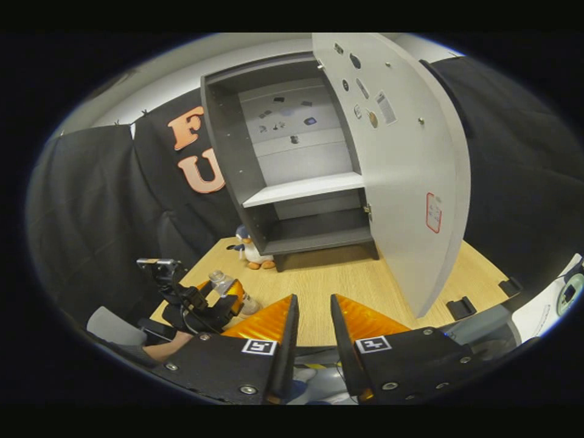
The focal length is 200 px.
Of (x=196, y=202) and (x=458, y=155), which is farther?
(x=196, y=202)

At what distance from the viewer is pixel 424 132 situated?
5.20 inches

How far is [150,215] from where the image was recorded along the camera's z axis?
1089mm

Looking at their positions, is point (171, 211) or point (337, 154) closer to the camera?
point (337, 154)

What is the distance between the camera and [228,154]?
0.56m

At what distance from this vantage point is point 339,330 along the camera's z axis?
9.3cm

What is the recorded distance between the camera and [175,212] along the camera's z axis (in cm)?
115.6

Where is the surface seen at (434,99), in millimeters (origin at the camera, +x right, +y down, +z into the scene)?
(106, -107, 90)

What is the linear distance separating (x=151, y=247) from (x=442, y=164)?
1581mm

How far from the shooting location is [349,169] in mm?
810

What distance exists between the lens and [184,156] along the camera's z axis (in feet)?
3.32

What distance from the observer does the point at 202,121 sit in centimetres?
91.9

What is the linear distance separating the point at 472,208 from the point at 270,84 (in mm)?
1276

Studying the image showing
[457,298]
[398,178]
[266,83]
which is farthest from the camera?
[266,83]

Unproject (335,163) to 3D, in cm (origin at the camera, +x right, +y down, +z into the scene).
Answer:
(18.8, -27.6, 80.7)

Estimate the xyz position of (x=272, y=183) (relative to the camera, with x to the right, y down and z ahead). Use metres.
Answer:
(-0.090, -0.181, 0.857)

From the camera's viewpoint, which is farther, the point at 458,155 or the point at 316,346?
the point at 316,346

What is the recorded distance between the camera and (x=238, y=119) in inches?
25.99

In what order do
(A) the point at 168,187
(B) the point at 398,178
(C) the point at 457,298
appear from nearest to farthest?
(B) the point at 398,178, (C) the point at 457,298, (A) the point at 168,187

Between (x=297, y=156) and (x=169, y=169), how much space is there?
0.86m

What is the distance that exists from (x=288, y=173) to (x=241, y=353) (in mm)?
827

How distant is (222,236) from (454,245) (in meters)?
1.30

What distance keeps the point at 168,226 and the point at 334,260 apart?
3.701 feet
